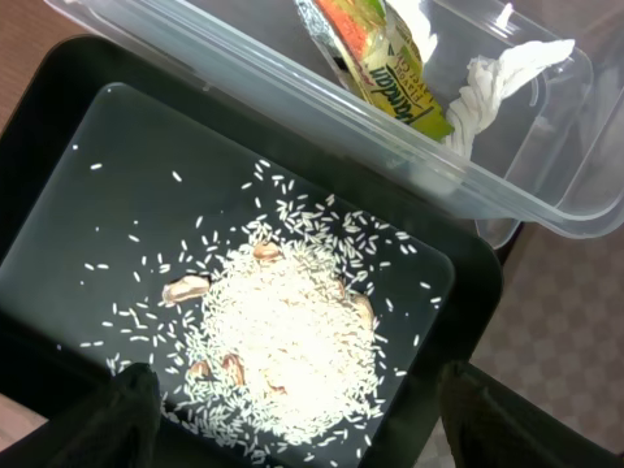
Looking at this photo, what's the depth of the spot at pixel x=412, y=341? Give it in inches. Roughly 10.2 inches from the viewpoint.
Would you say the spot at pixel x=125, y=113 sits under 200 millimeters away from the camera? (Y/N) N
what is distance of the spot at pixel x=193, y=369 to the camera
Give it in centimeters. The depth is 25.0 centimeters.
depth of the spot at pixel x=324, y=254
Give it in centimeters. It's 25.7 centimeters away.
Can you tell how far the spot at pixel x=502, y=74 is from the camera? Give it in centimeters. The spot at pixel x=502, y=74 sits about 24.5 centimeters away.
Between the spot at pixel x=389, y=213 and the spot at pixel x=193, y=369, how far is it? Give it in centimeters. The distance is about 15.1 centimeters.
